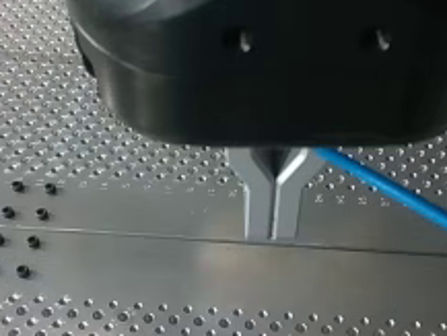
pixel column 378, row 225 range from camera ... 55.4 cm.
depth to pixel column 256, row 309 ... 49.4 cm.
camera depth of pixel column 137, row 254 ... 52.8 cm.
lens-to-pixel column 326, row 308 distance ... 49.6 cm.
